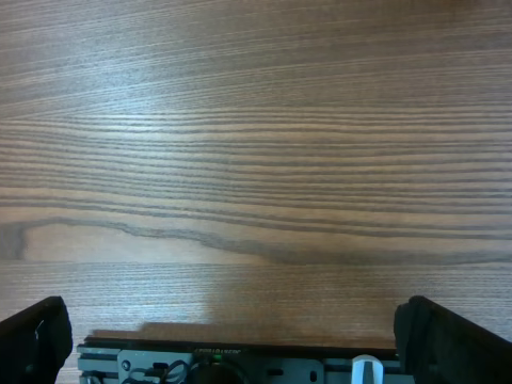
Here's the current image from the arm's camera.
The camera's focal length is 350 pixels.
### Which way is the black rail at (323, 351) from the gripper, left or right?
Should be right.

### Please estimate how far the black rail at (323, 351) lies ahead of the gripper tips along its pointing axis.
About 158 mm.

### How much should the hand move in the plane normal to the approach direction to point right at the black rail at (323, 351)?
Move 80 mm to the right and 208 mm down.

